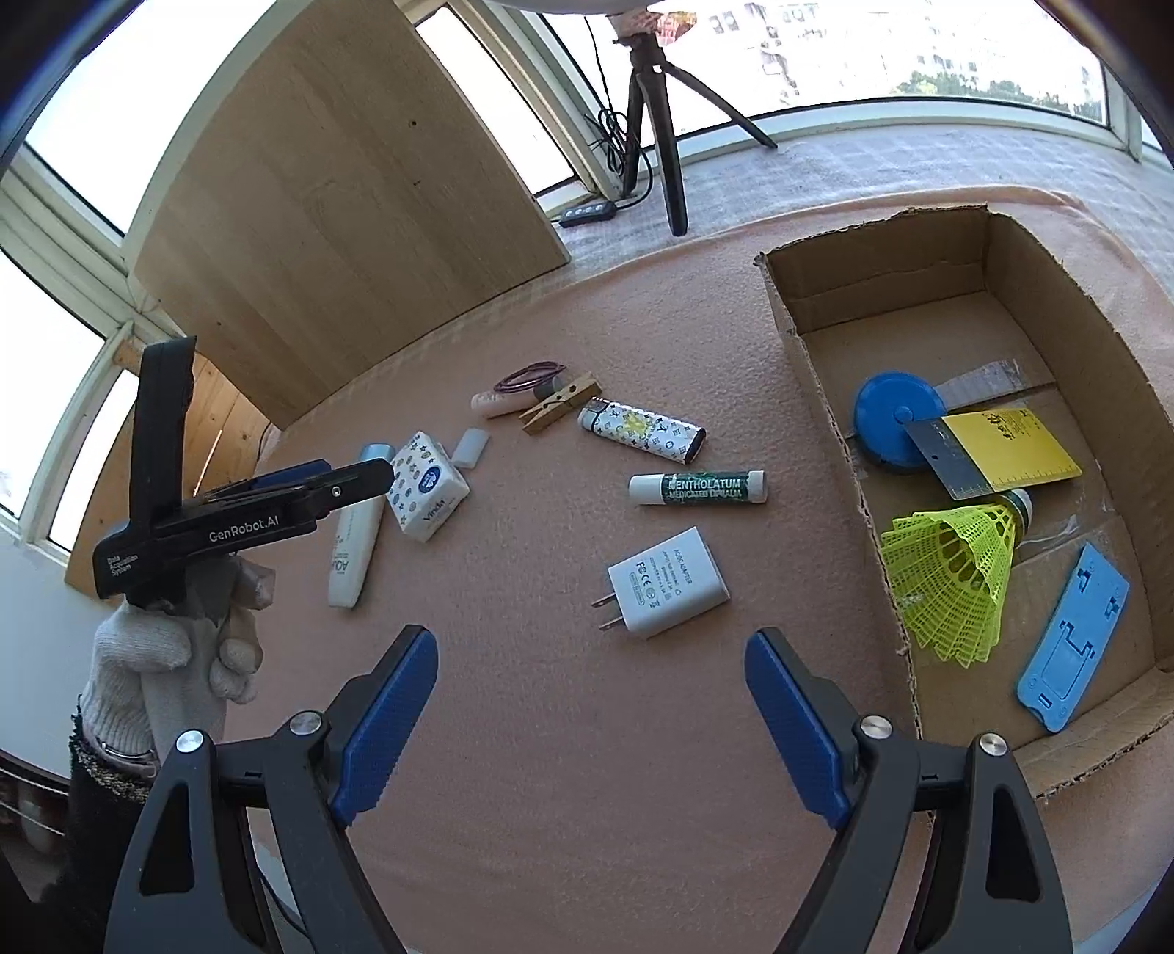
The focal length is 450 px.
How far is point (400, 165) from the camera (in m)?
0.30
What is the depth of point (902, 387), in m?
0.17
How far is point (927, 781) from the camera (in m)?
0.05
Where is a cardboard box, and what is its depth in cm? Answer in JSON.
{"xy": [939, 296], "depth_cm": 19.0}
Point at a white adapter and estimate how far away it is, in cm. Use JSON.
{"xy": [666, 584], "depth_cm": 19.6}
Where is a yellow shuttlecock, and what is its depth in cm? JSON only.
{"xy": [947, 561], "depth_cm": 14.6}
